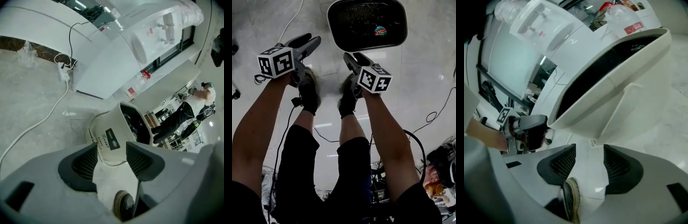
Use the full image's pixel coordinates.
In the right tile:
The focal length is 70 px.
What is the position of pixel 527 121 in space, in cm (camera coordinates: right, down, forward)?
(-13.1, 2.6, 16.3)

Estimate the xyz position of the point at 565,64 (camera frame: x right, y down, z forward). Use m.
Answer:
(-0.075, -0.290, 0.365)

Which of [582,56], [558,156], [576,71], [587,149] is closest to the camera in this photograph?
[558,156]

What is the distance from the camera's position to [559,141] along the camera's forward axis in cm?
56.8

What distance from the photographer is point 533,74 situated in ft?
4.08

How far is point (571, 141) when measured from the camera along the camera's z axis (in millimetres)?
419

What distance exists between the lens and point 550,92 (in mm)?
814

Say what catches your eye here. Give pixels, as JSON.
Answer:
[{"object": "bin", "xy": [630, 83]}]

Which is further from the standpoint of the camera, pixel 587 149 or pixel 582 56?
pixel 582 56

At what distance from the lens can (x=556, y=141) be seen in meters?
0.60

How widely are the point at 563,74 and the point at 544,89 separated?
322mm

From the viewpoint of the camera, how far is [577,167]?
0.27 metres

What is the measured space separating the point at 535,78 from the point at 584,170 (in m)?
1.88

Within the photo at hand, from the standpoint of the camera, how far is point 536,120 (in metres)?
0.17

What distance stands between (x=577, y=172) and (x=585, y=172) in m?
0.05

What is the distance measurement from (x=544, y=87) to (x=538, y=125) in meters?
0.77

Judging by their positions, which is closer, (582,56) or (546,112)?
(582,56)

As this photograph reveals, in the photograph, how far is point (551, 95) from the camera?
83.6 cm
